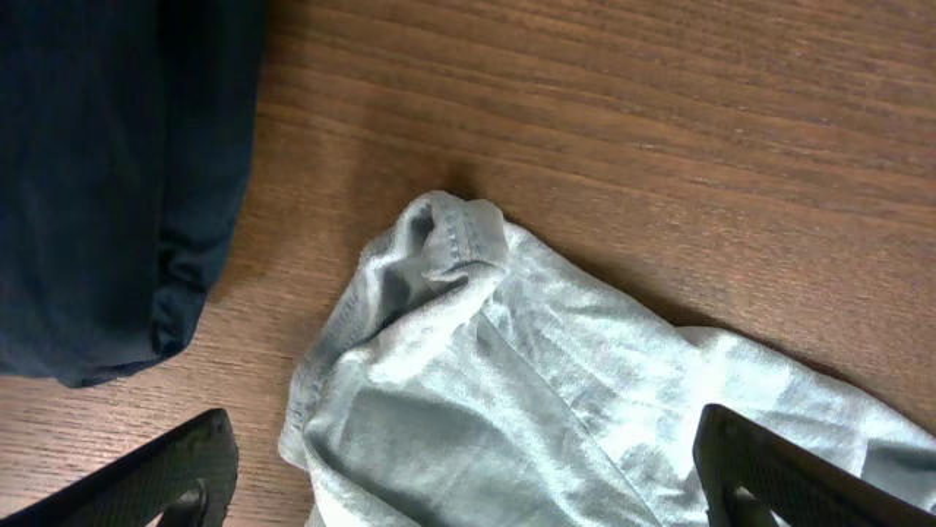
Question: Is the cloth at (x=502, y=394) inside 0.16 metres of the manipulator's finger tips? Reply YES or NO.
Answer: YES

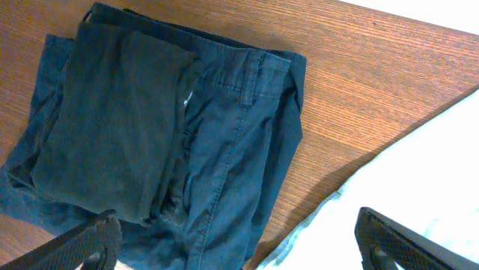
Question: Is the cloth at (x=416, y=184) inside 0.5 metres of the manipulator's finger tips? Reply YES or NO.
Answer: YES

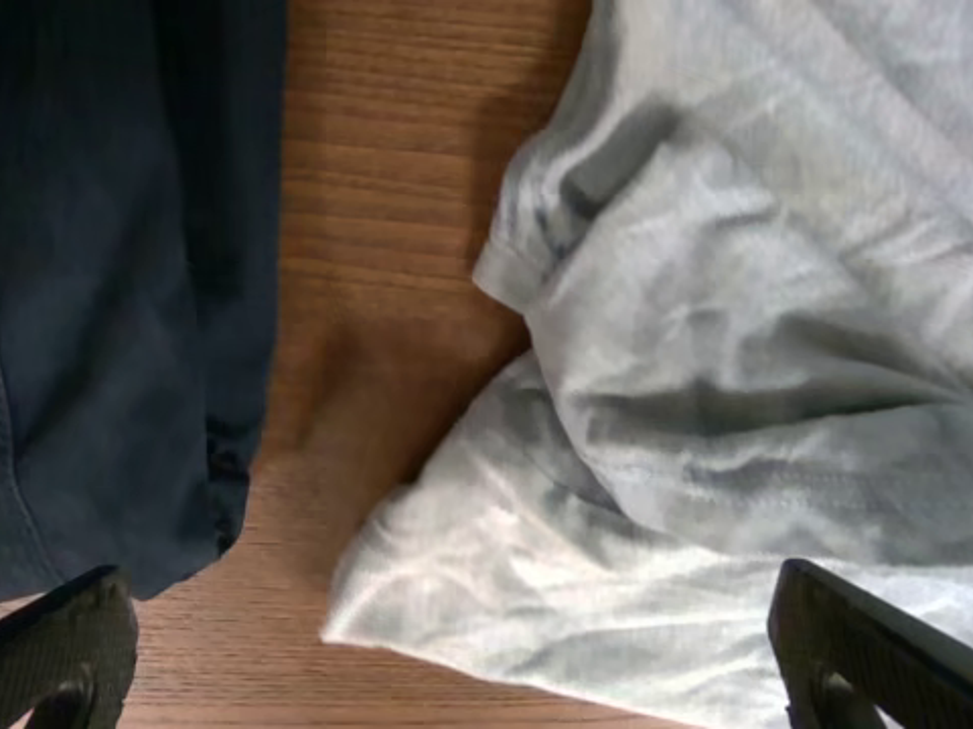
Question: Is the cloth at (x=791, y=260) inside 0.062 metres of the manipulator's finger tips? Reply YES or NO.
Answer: NO

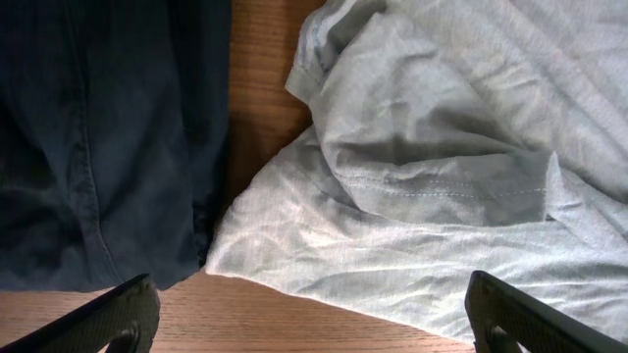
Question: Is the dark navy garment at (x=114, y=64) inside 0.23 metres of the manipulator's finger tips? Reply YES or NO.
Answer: YES

